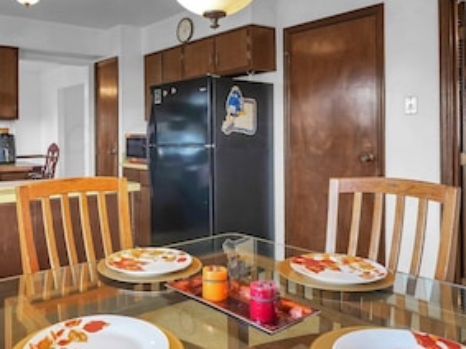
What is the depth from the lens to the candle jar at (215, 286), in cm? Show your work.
Opposite edges: (215, 265), (215, 302)
Actual span across the line of sight ≈ 9.8 cm
Span in the image = 302 − 265 = 37 px
Focal length ≈ 470 px
Distance = focal length × actual span / span in the image = 470 × 9.8 / 37 = 124.5 cm
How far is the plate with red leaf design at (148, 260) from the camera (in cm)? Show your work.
Opposite edges: (104, 261), (192, 261)
Actual span across the line of sight ≈ 28.2 cm
Span in the image = 192 − 104 = 88 px
Distance = focal length × actual span / span in the image = 470 × 28.2 / 88 = 150.6 cm
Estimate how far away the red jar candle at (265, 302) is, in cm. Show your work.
Opposite edges: (264, 280), (262, 324)
Actual span across the line of sight ≈ 10.4 cm
Span in the image = √((264 − 262)² + (324 − 280)²) = 44 px
Distance = focal length × actual span / span in the image = 470 × 10.4 / 44 = 111.1 cm
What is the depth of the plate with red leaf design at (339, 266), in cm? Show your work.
Opposite edges: (289, 265), (388, 272)
Actual span across the line of sight ≈ 30.1 cm
Span in the image = √((388 − 289)² + (272 − 265)²) = 99 px
Distance = focal length × actual span / span in the image = 470 × 30.1 / 99 = 142.9 cm
